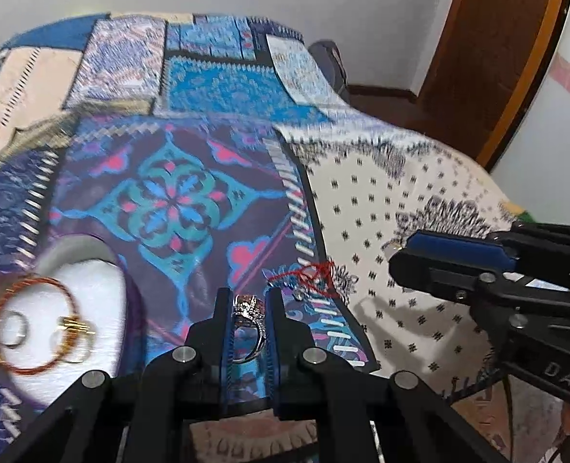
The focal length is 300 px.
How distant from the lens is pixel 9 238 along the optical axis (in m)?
0.144

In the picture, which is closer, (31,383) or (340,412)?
(340,412)

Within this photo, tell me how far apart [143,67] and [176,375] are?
0.547m

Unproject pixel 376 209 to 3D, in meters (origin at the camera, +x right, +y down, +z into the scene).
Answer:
(0.082, -0.019, 0.257)

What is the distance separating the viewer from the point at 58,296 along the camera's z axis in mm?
118

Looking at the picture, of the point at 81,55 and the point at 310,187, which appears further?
the point at 81,55

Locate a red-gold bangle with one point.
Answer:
[30, 325]

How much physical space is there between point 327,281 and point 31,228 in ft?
0.721

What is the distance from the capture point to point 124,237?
0.575 ft

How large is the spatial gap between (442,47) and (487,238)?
2121mm

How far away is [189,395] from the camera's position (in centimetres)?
6.6

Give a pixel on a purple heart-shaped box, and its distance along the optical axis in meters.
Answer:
(127, 298), 0.128 meters

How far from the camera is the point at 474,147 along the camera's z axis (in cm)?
153.3

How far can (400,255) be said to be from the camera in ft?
0.424

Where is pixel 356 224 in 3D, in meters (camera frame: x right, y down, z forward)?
(0.060, -0.006, 0.243)

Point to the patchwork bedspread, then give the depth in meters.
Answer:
(172, 206), 0.193 meters

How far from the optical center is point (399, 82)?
1.873 meters

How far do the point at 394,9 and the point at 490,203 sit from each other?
1.776 metres

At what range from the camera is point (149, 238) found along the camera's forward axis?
179 millimetres

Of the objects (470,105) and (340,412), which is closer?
(340,412)

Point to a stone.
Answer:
[248, 322]

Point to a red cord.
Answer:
(310,274)

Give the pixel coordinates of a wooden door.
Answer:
[506, 22]
